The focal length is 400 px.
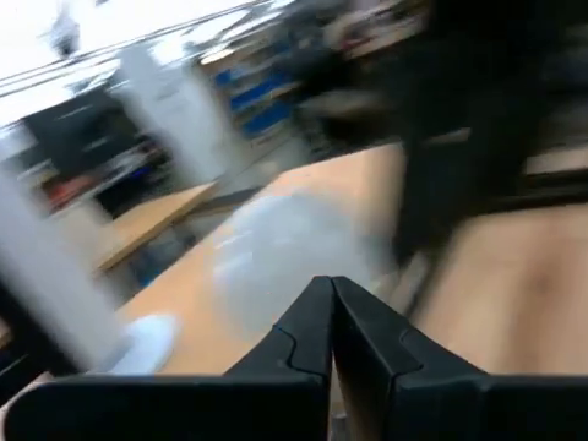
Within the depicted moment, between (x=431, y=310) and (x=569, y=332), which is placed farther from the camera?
(x=431, y=310)

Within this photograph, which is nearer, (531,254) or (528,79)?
(528,79)

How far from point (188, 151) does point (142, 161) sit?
2.244 metres

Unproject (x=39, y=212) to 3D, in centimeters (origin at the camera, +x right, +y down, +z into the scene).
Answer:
(-41.8, -1.3, 64.9)

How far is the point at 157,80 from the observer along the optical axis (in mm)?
4463

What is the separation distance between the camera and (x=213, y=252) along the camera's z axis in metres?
1.042

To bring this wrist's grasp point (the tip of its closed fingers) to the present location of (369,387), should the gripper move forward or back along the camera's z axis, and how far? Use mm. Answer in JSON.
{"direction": "back", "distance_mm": 40}

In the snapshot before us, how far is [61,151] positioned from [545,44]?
2644 mm

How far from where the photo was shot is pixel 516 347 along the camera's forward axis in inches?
15.59

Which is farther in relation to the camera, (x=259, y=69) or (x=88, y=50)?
(x=259, y=69)

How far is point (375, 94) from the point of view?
0.610ft

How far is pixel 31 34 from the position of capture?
3.838 m

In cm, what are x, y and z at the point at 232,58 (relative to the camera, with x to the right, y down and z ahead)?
(-73.1, -191.9, 469.9)

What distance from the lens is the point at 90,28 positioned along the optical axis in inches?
159.61

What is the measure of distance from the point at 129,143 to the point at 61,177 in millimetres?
433

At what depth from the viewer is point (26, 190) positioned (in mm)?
642

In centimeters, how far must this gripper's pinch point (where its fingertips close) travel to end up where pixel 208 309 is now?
71.2

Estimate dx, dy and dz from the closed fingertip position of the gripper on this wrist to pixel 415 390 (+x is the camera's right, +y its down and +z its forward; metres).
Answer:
(0.006, 0.003, -0.057)

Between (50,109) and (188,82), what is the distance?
2474 millimetres

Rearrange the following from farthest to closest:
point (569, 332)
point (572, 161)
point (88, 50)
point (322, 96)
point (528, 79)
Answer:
point (88, 50), point (572, 161), point (569, 332), point (322, 96), point (528, 79)

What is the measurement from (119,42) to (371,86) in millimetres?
4799

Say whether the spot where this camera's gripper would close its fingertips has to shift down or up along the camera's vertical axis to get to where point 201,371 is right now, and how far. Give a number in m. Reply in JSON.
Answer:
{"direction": "down", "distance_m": 0.211}

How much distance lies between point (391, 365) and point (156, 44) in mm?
4982

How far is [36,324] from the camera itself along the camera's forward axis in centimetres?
61.9

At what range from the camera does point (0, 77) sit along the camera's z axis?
146.37 inches

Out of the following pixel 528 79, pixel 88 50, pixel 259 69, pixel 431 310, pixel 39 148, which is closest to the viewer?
pixel 528 79

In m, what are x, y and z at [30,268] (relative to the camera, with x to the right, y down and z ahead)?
(-0.407, 0.075, 0.607)
